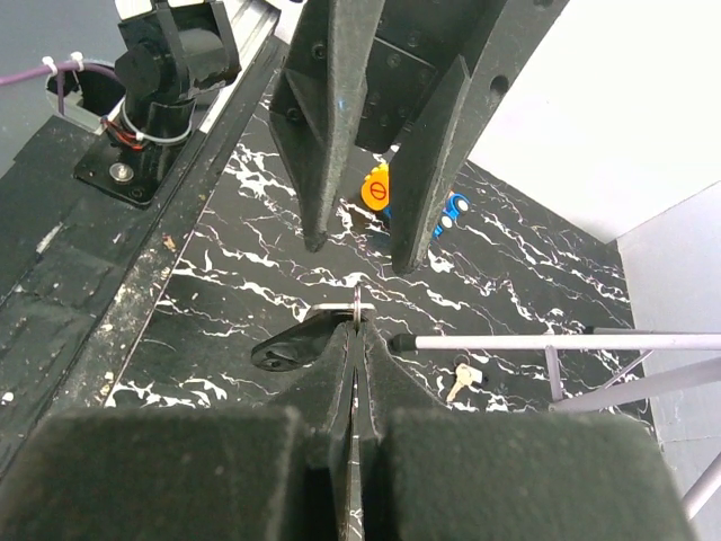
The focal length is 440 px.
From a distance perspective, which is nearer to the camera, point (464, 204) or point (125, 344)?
point (125, 344)

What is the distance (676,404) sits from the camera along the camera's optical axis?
65.6 cm

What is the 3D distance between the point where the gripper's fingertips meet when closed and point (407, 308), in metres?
0.38

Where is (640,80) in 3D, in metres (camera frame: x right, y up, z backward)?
(0.401, 0.279, -0.626)

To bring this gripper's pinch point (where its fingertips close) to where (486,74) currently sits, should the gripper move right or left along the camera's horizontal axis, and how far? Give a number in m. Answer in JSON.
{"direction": "right", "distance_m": 0.048}

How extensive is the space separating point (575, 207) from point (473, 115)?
76.3cm

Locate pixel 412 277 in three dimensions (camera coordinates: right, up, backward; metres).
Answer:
(0.064, -0.003, -0.549)

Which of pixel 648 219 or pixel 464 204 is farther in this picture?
pixel 648 219

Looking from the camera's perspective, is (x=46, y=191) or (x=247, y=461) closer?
(x=247, y=461)

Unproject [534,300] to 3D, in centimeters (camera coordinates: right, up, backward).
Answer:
(25.6, -3.7, -65.0)

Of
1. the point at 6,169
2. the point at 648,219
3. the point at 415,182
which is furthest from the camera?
the point at 648,219

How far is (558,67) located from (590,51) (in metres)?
0.04

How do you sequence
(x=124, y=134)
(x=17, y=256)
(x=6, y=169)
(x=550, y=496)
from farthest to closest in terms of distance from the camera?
(x=124, y=134) > (x=6, y=169) > (x=17, y=256) > (x=550, y=496)

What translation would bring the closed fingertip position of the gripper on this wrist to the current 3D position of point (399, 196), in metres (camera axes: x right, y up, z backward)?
(0.017, 0.052, -0.033)

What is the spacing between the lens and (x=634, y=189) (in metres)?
0.78

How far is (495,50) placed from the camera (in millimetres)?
160

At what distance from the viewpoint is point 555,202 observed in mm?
810

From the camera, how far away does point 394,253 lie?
0.18 meters

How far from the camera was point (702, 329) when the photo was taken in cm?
66.7

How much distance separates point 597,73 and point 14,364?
757 millimetres

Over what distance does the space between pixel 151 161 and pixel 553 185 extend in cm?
66.6

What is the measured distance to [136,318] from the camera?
376 millimetres

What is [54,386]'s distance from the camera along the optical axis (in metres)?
0.33

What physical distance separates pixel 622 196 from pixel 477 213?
12.78 inches

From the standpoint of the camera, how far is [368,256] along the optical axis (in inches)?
20.88

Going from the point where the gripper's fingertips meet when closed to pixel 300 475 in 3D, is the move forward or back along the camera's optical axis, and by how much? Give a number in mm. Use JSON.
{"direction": "back", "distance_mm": 108}

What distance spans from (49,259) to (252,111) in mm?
293
